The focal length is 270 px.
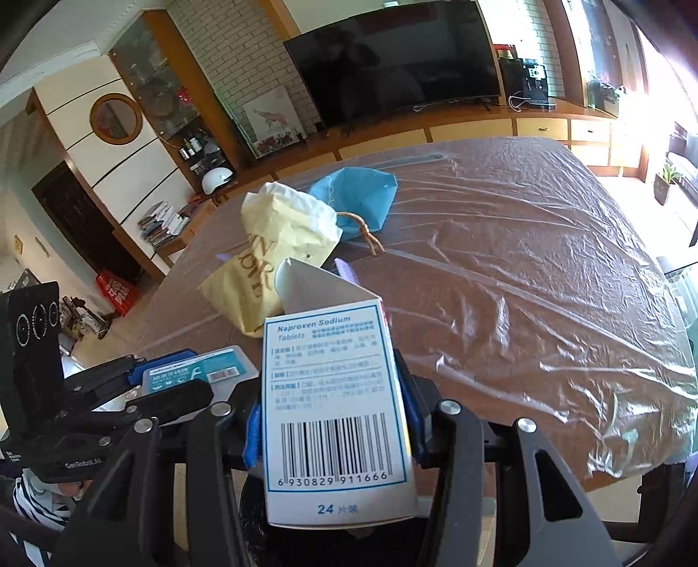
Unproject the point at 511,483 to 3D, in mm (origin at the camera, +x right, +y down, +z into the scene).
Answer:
(46, 50, 46)

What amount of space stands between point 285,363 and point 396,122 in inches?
63.61

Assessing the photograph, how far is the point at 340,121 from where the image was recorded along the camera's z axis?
4.544 ft

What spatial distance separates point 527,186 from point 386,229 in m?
0.161

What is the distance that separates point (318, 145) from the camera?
1.470 m

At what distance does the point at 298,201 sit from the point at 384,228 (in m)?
0.090

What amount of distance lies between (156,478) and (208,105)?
2.127m

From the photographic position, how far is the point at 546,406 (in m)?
0.101

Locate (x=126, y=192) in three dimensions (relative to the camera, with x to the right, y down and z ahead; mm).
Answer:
(-1423, -683, 1296)

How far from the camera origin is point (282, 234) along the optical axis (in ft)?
0.615

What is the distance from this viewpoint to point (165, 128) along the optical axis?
1.494 metres

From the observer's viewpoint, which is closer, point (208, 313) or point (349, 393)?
point (349, 393)

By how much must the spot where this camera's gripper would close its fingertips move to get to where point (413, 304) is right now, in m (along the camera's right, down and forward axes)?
(0.050, -0.029, 0.049)

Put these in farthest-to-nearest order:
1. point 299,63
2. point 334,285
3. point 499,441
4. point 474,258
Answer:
point 299,63
point 474,258
point 334,285
point 499,441

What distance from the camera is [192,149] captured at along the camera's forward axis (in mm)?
1667

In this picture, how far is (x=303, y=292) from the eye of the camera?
0.410 ft

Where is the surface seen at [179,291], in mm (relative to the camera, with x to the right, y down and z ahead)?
(-216, -2, 323)

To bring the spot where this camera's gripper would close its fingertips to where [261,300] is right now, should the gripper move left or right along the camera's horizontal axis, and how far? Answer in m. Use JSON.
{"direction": "left", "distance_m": 0.055}

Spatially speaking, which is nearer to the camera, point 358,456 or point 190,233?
point 358,456

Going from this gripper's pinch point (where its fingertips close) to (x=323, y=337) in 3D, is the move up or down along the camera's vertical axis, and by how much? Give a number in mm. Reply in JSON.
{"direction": "up", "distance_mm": 22}

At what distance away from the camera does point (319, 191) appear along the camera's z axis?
0.785ft

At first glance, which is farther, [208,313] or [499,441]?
[208,313]

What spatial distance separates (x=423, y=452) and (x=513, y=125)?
1.661m

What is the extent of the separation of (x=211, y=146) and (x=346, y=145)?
1093 mm

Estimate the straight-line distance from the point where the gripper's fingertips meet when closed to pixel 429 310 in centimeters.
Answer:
7.6

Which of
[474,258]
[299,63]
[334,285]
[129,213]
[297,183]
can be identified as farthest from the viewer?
[129,213]

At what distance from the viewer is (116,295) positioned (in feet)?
6.976
